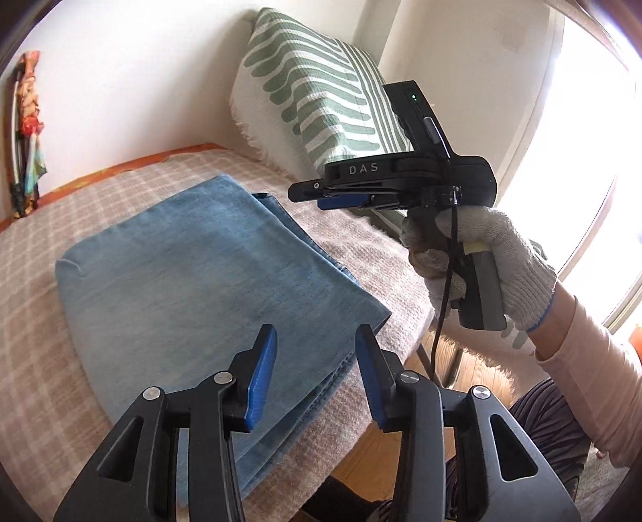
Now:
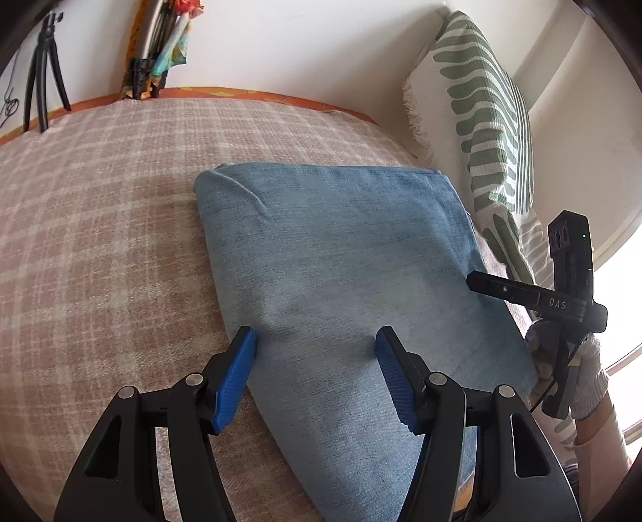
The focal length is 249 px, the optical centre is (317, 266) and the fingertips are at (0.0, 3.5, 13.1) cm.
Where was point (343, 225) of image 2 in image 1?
[127, 264]
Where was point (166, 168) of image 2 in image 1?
[45, 266]
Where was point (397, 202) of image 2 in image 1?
[169, 223]
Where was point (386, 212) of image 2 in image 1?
[159, 235]
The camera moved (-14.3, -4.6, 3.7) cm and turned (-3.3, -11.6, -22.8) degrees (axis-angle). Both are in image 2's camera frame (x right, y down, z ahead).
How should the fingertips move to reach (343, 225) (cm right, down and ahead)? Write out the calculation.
Same point in image 1: (127, 264)
Lens distortion: too large to triangulate
Depth by eye ~ 17.3 cm
Right of the camera = (x - centre x) * depth / focal length = (343 - 317) * 17.3 / 249 = 1.8 cm
Down from the camera = (y - centre y) * depth / focal length = (225 - 266) * 17.3 / 249 = -2.8 cm
From the fingertips = (right, down, depth) - fingertips = (1.8, -2.8, 17.3) - (0.0, 3.5, 13.1) = (1.8, -6.3, 4.2) cm
Between the fingers? no
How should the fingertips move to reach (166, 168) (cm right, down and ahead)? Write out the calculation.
Same point in image 1: (45, 266)
Lens distortion: too large to triangulate
Depth by eye ~ 20.1 cm
Right of the camera ~ -15.1 cm
Down from the camera ~ -9.9 cm
From the fingertips = (right, down, depth) - fingertips = (-15.1, -9.9, 20.1) - (0.0, 3.5, 13.1) = (-15.1, -13.4, 7.0) cm
Between the fingers? no
